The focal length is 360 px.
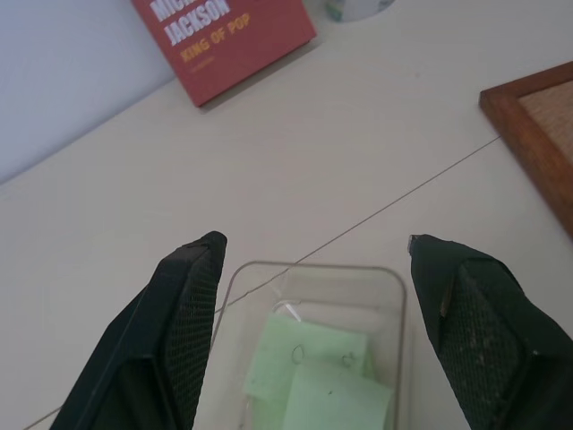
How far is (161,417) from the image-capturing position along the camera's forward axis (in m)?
0.064

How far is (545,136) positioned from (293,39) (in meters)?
0.287

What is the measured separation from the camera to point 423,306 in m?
0.091

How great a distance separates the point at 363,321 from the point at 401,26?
13.17 inches

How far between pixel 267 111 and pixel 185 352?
341 mm

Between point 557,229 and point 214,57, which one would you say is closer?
point 557,229

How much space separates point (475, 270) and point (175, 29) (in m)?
0.414

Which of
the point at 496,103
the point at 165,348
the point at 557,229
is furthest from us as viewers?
the point at 496,103

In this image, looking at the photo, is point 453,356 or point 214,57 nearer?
point 453,356

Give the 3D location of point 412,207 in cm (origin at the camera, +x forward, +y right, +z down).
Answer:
(24.6, 8.8, -0.8)

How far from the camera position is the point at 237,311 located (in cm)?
24.5

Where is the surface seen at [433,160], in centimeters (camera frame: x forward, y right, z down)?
(26.2, 11.0, -4.3)

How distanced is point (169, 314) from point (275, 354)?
6.35 inches

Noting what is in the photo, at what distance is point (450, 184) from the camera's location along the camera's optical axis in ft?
0.803

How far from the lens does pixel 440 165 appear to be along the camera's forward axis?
256 millimetres

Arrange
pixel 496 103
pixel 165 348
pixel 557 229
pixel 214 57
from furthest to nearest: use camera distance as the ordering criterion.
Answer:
pixel 214 57 → pixel 496 103 → pixel 557 229 → pixel 165 348

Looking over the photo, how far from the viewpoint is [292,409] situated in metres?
0.189

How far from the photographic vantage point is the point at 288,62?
1.392 feet

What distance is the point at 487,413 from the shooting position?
0.215 feet

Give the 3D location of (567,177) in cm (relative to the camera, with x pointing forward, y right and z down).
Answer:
(21.0, 17.0, -2.5)

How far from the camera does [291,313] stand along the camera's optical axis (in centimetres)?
23.1

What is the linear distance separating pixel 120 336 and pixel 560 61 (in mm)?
355
